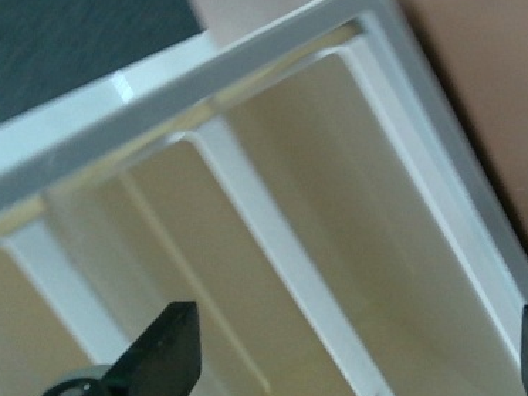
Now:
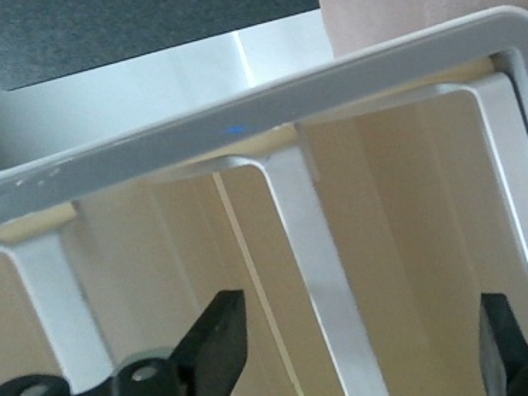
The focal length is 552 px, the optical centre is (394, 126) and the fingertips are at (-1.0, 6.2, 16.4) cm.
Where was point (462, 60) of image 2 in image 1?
[323, 31]
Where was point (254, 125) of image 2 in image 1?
[174, 106]
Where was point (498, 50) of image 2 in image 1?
[352, 17]
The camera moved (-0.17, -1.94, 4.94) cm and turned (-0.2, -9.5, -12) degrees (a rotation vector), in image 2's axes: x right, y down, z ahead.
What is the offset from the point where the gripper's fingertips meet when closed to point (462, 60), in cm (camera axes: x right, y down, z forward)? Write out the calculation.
Match in image 1: (323, 31)
Lens distortion: small
Corrected for the turn = (323, 31) rotated by (0.2, 9.5, 12) degrees = (436, 26)
Shift in y = 26 − 60 = -34 px
Pixels from centre = 26 − 126 = -100 px
Depth = (focal length × move down − pixels from centre × move ahead) / shift = (552 × (-1.94) − (-100) × 4.94) / (-34) = (-1070.88 − (-494)) / (-34) = -576.88 / (-34) = 17.0 cm
Right of the camera = (x − centre x) × depth / focal length = (462 − 394) × 17.0 / 552 = 2.1 cm
Down from the camera = (y − centre y) × depth / focal length = (60 − 126) × 17.0 / 552 = -2.0 cm
Offset = (right, down, depth) − fingertips = (2.1, -2.0, 17.0) − (-1.0, 6.2, 16.4) = (3.1, -8.2, 0.6) cm
Would the fingertips close on that exact spot? no
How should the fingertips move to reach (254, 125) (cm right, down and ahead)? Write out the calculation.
Match in image 1: (174, 106)
Lens distortion: small
Corrected for the turn = (174, 106) rotated by (0.2, 9.5, 12) degrees = (282, 71)
Shift in y = 71 − 125 = -54 px
Pixels from centre = 71 − 126 = -55 px
Depth = (focal length × move down − pixels from centre × move ahead) / shift = (552 × (-1.94) − (-55) × 4.94) / (-54) = (-1070.88 − (-271.7)) / (-54) = -799.18 / (-54) = 14.8 cm
Right of the camera = (x − centre x) × depth / focal length = (254 − 394) × 14.8 / 552 = -3.8 cm
Down from the camera = (y − centre y) × depth / focal length = (125 − 126) × 14.8 / 552 = 0.0 cm
Offset = (right, down, depth) − fingertips = (-3.8, 0.0, 14.8) − (-1.0, 6.2, 16.4) = (-2.8, -6.2, -1.6) cm
Would the fingertips close on that exact spot? no
